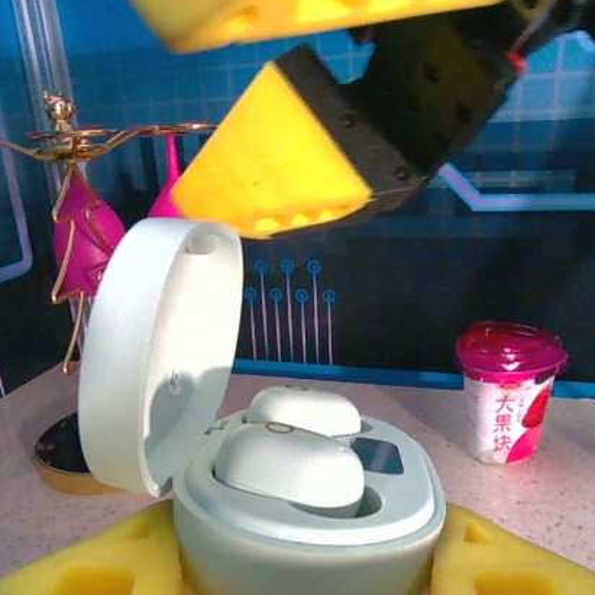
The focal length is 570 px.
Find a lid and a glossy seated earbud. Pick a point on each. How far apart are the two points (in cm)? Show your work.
Lid: at (491, 346), depth ≈ 48.0 cm
Glossy seated earbud: at (301, 468), depth ≈ 7.2 cm
Difference across the image ≈ 16.4 cm
Depth difference = 48.0 − 7.2 = 40.8 cm
Straight-line distance = √(difference across the image² + depth difference²) = √(16.4² + 40.8²) = 44.0 cm
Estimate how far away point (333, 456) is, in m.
0.073
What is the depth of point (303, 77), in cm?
18.6
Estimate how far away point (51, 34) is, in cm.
71.0
